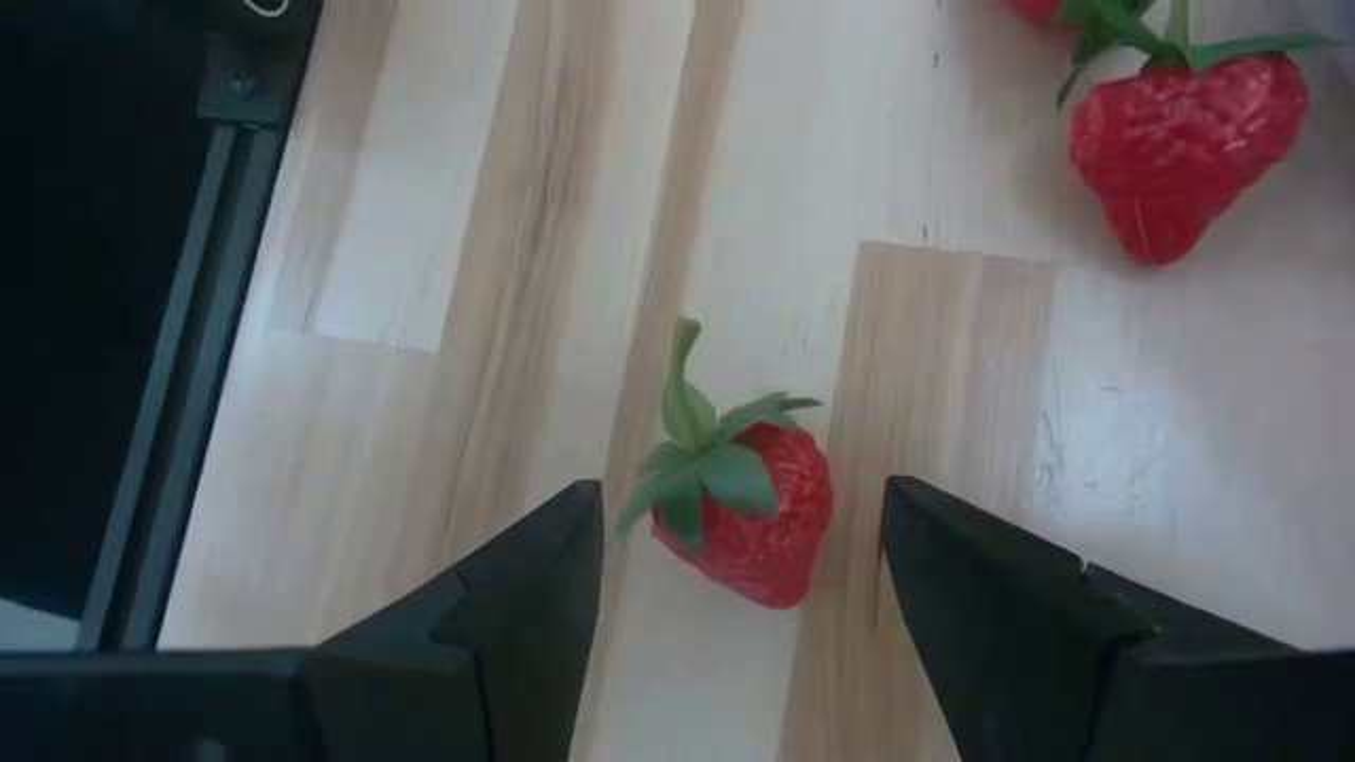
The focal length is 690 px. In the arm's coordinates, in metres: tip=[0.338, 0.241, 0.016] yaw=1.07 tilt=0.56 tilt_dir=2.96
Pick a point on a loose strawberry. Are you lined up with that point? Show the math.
Loose strawberry: at (739, 504)
Spot straight below the gripper: (749, 502)
Offset right in the picture ≈ -0.001 m
Offset up in the picture ≈ 0.000 m
Picture right, in the arm's axes = (cos(yaw), sin(yaw)) = (cos(1.07), sin(1.07)) = (0.480, 0.877)
Picture up, in the arm's axes = (-sin(yaw), cos(yaw)) = (-0.877, 0.480)
Move = offset right × picture right + offset up × picture up = -0.001 × (0.480, 0.877) + 0.000 × (-0.877, 0.480) = (0.000, -0.001) m
Goal = tip + move = (0.338, 0.241) + (0.000, -0.001) = (0.338, 0.240) m
Distance to move = √(0.000² + (-0.001)²) = 0.001 m
Lined up (within 0.02 m)? 0.001 < 0.02, so yes
